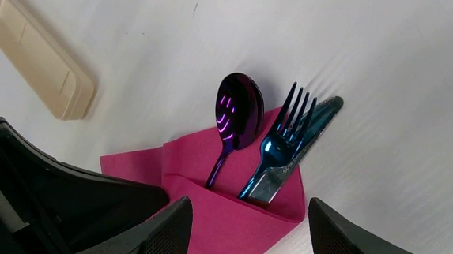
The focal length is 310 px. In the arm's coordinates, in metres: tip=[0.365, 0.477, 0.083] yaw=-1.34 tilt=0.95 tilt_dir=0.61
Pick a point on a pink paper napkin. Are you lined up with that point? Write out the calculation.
Pink paper napkin: at (232, 231)
Going straight down, the gripper lands at: (292, 194)
Error right in the picture: about -0.046 m
Error up in the picture: about -0.030 m
Picture right, in the arm's axes = (cos(yaw), sin(yaw)) = (cos(-1.34), sin(-1.34)) = (0.229, -0.973)
Picture up, in the arm's axes = (-sin(yaw), cos(yaw)) = (0.973, 0.229)
Move = error right * picture right + error up * picture up = -0.046 * (0.229, -0.973) + (-0.030) * (0.973, 0.229) = (-0.040, 0.038) m
New position = tip + move = (0.365, 0.477) + (-0.040, 0.038) = (0.325, 0.515) m
Length of the move = sqrt((-0.040)^2 + 0.038^2) = 0.055 m
Lined up (within 0.02 m)? 0.055 >= 0.02, so no
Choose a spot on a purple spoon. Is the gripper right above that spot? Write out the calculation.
Purple spoon: at (239, 101)
Going straight down, the gripper lands at: (292, 194)
Error right in the picture: about -0.024 m
Error up in the picture: about 0.058 m
Picture right, in the arm's axes = (cos(yaw), sin(yaw)) = (cos(-1.34), sin(-1.34)) = (0.229, -0.973)
Picture up, in the arm's axes = (-sin(yaw), cos(yaw)) = (0.973, 0.229)
Move = error right * picture right + error up * picture up = -0.024 * (0.229, -0.973) + 0.058 * (0.973, 0.229) = (0.051, 0.037) m
New position = tip + move = (0.365, 0.477) + (0.051, 0.037) = (0.416, 0.514) m
Length of the move = sqrt(0.051^2 + 0.037^2) = 0.063 m
Lined up (within 0.02 m)? 0.063 >= 0.02, so no
